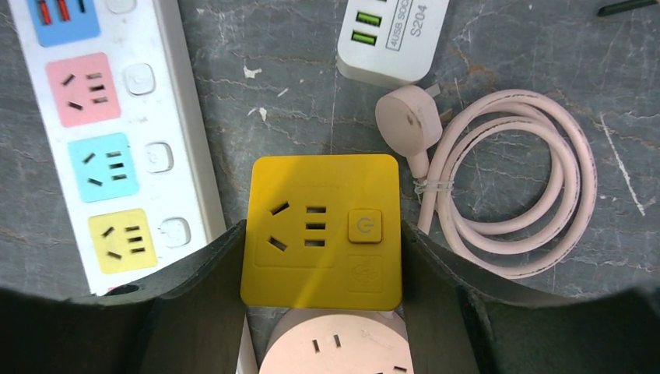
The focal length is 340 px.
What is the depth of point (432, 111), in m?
0.17
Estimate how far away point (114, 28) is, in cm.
17.1
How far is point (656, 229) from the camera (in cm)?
20.6
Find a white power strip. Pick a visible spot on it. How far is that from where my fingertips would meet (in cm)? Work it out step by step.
Where the fingertips would meet: pixel (324, 226), depth ~ 15.0 cm
White power strip: pixel (109, 140), depth ~ 17.9 cm
Ahead = object depth - fingertip depth = 17.9 - 15.0 = 2.9 cm
Right of the fingertips ~ -11.6 cm
Down from the fingertips ~ -4.2 cm
Straight-line distance = sqrt(ahead**2 + right**2 + down**2) = sqrt(2.9**2 + (-11.6)**2 + (-4.2)**2) = 12.7 cm
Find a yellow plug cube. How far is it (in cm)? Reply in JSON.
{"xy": [310, 269], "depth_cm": 12.1}
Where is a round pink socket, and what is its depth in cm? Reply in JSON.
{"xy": [335, 351], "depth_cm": 19.2}
